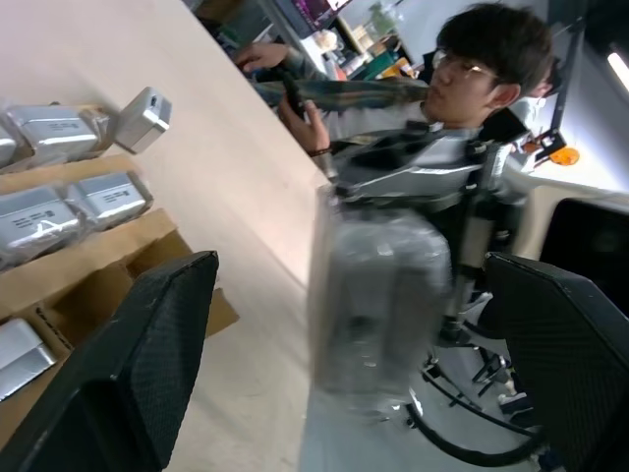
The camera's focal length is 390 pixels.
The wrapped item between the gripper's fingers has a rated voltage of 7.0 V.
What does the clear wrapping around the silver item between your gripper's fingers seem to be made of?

Clear plastic

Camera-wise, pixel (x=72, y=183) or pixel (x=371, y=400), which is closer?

Pixel (x=371, y=400)

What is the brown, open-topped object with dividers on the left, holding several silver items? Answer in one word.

Box

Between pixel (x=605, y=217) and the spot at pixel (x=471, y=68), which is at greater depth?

The spot at pixel (x=471, y=68)

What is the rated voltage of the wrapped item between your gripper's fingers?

The wrapped item between your fingers is rated at 7.0 V.

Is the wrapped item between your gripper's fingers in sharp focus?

No, the wrapped item between your fingers looks blurry.

